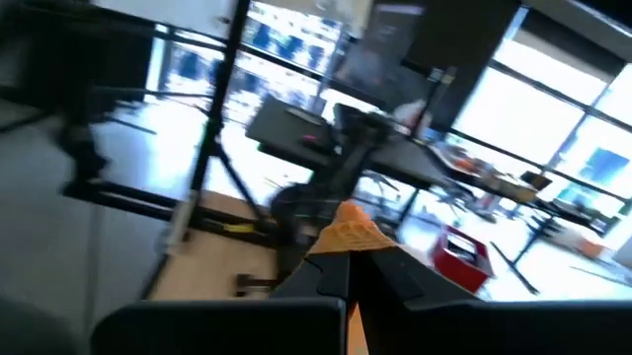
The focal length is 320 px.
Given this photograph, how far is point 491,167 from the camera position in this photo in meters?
2.473

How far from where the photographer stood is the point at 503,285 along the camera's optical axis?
2.836 m

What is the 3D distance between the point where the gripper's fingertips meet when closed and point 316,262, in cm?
3.7

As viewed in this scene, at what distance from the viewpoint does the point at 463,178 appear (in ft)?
7.711

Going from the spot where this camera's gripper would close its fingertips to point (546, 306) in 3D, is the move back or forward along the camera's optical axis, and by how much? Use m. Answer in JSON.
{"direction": "back", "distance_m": 0.074}

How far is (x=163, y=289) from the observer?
0.607 metres

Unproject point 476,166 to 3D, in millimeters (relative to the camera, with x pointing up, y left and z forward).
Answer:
(98, -1197, 2462)

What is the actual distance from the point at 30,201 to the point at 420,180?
1893 millimetres

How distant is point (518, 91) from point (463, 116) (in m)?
0.640

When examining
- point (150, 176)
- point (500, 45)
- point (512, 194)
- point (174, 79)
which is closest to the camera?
point (150, 176)

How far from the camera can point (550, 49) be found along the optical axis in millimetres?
3363

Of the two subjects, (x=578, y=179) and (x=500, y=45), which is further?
(x=578, y=179)

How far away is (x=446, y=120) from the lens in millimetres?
3592

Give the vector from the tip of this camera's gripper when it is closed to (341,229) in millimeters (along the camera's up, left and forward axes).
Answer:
(3, 5, -12)

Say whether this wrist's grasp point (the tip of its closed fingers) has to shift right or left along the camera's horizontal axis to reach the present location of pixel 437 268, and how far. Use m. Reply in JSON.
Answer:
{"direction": "right", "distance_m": 0.951}

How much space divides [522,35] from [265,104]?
3.198 meters

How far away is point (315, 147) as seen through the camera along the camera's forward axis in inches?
47.15

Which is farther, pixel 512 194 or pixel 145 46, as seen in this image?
pixel 145 46

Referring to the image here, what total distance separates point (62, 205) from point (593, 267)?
17.772 ft

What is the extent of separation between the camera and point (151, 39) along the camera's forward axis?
2662 mm

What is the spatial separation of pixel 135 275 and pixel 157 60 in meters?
2.743

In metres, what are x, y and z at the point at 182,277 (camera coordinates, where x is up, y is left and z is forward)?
(-0.201, 0.284, 0.648)

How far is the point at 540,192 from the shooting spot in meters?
2.575

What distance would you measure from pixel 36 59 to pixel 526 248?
4631 mm

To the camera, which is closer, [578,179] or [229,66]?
[229,66]

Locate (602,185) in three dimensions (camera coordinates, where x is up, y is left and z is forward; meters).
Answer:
(-0.089, -3.564, 4.011)

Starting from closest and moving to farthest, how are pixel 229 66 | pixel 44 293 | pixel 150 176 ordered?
1. pixel 229 66
2. pixel 44 293
3. pixel 150 176
